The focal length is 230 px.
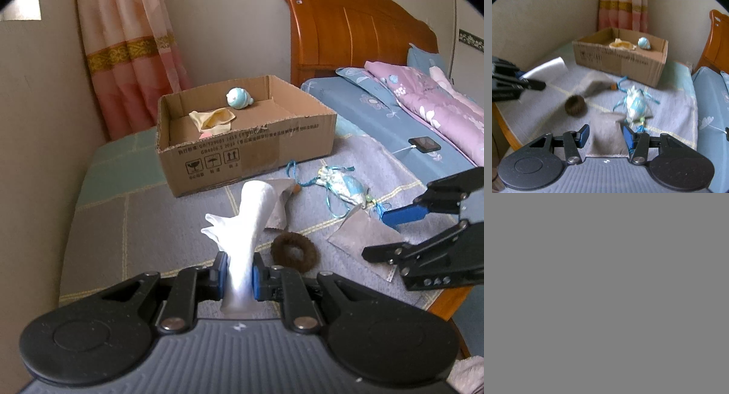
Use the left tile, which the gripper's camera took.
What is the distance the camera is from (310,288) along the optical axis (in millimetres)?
86

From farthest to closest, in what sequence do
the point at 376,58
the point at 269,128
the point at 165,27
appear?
the point at 376,58 > the point at 165,27 > the point at 269,128

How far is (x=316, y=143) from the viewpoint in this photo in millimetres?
312

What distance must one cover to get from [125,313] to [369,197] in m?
0.302

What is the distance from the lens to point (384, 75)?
0.770 meters

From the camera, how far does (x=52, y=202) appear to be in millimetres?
267

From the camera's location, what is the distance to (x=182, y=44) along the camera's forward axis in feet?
2.868

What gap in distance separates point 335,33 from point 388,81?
16.33 inches

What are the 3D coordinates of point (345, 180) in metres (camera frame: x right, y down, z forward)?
(0.139, -0.031, 0.273)

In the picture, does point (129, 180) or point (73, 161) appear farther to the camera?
point (73, 161)

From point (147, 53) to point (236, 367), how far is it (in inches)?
30.79

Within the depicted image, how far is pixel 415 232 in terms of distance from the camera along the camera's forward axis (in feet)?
0.732

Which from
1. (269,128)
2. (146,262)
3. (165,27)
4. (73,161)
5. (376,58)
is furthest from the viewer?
(376,58)

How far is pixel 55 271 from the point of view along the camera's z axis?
224 millimetres

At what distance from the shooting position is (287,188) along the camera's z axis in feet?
0.880

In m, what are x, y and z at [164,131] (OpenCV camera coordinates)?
(-0.123, -0.122, 0.345)

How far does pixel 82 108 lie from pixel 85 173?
20.8cm

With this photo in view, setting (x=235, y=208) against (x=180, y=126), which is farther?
(x=180, y=126)

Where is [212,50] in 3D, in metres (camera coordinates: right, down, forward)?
(-0.136, -0.778, 0.947)

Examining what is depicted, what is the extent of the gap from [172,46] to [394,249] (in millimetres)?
883

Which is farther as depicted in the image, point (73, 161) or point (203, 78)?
point (203, 78)

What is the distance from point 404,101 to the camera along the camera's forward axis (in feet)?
2.376

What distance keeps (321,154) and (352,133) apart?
0.129 m
